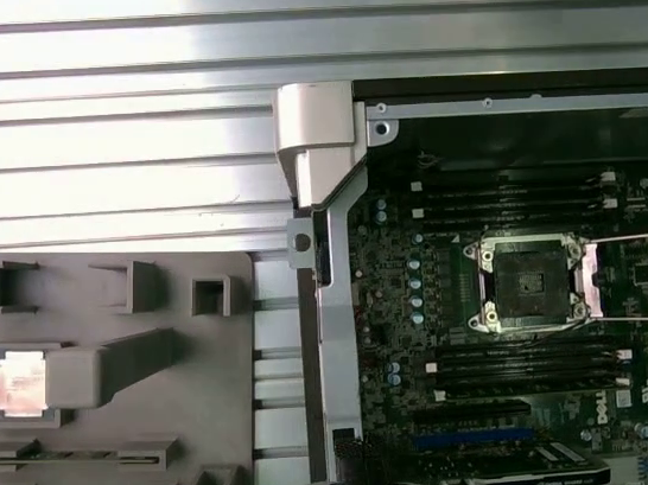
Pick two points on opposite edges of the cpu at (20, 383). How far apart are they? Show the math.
Physical size ≈ 5.0 cm
Opposite edges: (20, 351), (20, 416)
Apparent size = 416 - 351 = 65 px
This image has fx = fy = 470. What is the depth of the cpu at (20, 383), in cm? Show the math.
Distance = focal length * physical size / apparent size = 470 * 5.0 / 65 = 36.2 cm
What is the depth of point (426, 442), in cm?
35.6
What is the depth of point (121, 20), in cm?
38.5
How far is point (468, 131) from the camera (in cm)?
24.8
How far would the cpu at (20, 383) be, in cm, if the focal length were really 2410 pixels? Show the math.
Distance = focal length * physical size / apparent size = 2410 * 5.0 / 65 = 185.4 cm
